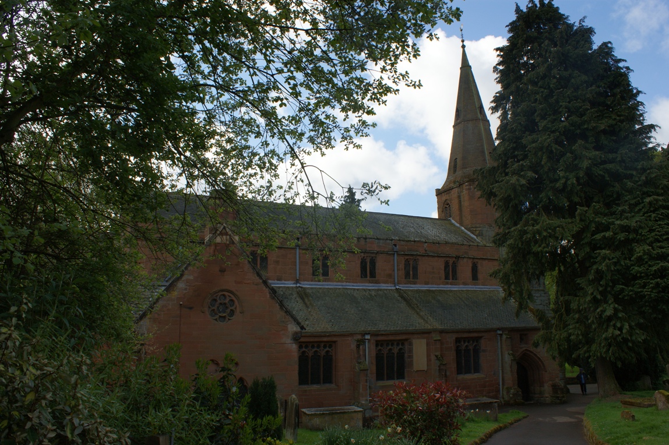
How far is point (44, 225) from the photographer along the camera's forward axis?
745 cm

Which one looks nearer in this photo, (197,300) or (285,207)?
(285,207)

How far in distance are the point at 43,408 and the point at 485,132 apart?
113 feet

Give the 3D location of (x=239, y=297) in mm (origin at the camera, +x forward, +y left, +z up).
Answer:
(16109, 3191, -2508)

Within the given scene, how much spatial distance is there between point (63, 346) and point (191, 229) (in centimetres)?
503

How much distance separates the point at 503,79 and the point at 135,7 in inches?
751

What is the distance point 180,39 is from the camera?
7.61 metres

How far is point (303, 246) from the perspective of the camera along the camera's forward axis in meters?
23.5

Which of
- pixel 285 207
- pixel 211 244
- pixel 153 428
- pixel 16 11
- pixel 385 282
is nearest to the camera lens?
pixel 153 428

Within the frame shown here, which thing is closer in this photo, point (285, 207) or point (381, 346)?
point (285, 207)

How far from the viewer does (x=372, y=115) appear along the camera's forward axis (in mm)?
9375

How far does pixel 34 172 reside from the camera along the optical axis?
8.00 m

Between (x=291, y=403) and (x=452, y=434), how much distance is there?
14.5 feet

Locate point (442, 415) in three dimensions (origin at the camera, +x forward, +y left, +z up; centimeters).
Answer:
(1085, -244, -435)

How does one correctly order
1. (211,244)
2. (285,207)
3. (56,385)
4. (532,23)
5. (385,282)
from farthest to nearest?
(385,282), (532,23), (211,244), (285,207), (56,385)

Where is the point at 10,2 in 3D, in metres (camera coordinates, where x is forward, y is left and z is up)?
(4.45, 3.00, 2.04)

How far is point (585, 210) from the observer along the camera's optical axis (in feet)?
60.5

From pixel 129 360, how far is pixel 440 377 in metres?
19.1

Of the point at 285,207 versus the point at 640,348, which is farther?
the point at 640,348

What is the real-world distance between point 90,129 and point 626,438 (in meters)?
13.8

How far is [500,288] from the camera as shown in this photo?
97.2ft

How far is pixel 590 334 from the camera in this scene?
707 inches

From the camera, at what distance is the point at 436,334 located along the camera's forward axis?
2339 cm
